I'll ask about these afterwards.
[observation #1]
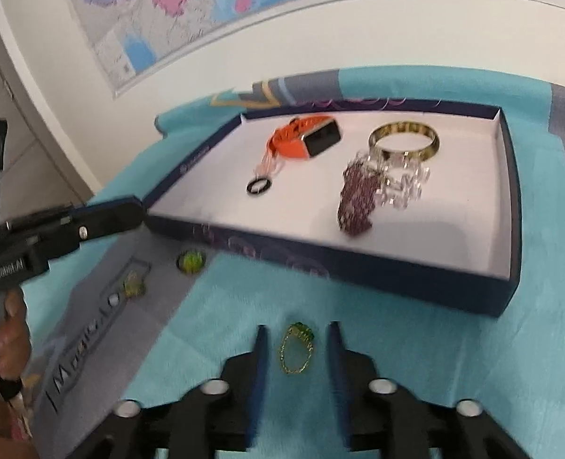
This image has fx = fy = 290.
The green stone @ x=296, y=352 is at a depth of 13.3 centimetres.
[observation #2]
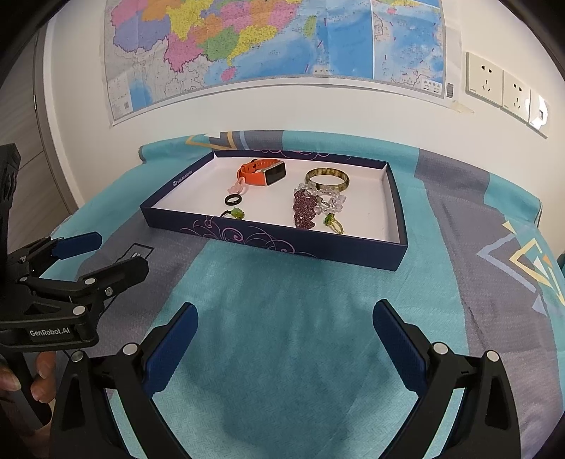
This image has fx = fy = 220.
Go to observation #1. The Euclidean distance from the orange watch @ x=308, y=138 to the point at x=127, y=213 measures 16.1 centimetres.
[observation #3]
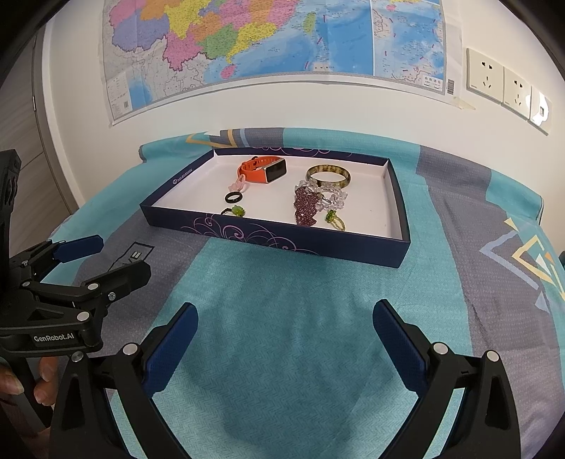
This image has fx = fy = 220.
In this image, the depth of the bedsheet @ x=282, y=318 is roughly 14.8 centimetres.
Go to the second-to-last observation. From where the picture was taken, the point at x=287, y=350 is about 13.1 centimetres away.
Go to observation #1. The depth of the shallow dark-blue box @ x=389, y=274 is 12.5 centimetres.
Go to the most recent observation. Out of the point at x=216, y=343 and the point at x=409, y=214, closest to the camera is the point at x=216, y=343.
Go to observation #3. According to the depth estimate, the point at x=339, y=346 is 12.8 centimetres from the camera.
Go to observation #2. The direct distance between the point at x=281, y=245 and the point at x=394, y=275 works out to 10.3 centimetres.
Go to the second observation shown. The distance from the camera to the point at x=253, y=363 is 12.5 centimetres.
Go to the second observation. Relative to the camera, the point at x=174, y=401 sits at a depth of 10.1 centimetres.
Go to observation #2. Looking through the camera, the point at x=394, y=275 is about 16.9 centimetres away.
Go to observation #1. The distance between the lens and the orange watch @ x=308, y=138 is 24.4 centimetres.
